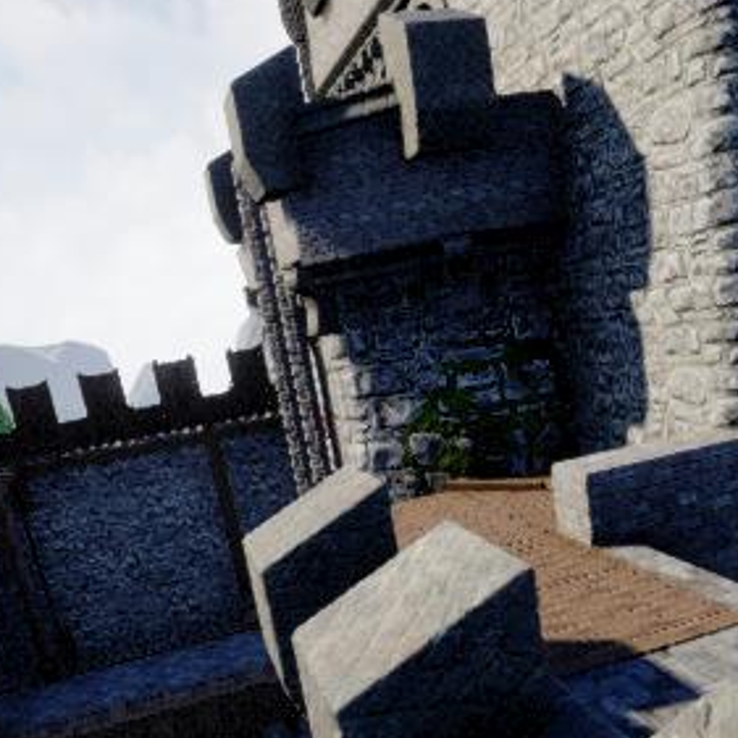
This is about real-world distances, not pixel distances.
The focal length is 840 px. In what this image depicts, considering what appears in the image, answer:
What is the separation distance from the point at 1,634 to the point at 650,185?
66.2 feet

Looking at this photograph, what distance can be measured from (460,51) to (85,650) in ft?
60.6

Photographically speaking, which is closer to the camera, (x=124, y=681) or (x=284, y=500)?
(x=124, y=681)

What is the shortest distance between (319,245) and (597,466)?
744 centimetres

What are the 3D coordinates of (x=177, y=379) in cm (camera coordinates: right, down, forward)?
(-546, 52, 2511)

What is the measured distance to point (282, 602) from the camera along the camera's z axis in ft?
23.2

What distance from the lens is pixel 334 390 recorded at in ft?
58.8

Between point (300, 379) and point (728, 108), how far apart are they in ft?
33.5

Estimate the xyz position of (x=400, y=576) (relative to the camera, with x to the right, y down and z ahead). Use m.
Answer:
(0.20, 1.34, 5.24)

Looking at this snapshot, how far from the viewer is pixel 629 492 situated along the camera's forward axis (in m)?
10.9

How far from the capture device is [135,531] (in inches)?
939

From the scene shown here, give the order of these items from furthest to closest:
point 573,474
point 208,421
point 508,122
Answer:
point 208,421 → point 508,122 → point 573,474

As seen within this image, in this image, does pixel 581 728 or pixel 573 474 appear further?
pixel 573 474

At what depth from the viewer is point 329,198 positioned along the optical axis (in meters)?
16.1

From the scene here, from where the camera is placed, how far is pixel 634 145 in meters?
13.3

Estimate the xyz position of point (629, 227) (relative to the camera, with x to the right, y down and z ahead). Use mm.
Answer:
(4099, -2089, 13673)

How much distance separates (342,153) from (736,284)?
7.34m

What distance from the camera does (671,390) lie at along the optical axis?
1303 centimetres

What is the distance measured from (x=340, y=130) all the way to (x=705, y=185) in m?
6.60

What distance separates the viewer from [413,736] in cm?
424

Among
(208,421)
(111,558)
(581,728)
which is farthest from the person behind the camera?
(208,421)

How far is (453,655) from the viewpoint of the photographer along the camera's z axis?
14.1 ft

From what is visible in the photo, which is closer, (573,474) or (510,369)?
(573,474)
